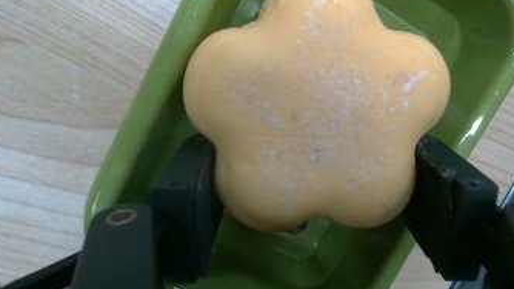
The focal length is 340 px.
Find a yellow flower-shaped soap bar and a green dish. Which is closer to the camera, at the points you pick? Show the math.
Yellow flower-shaped soap bar: pixel (316, 86), depth ~ 7.1 cm
Green dish: pixel (308, 279), depth ~ 12.7 cm
Comparison: 7.1 < 12.7
Closer to the camera: yellow flower-shaped soap bar
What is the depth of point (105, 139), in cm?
11.9
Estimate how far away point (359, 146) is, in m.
0.075
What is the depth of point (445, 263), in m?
0.076
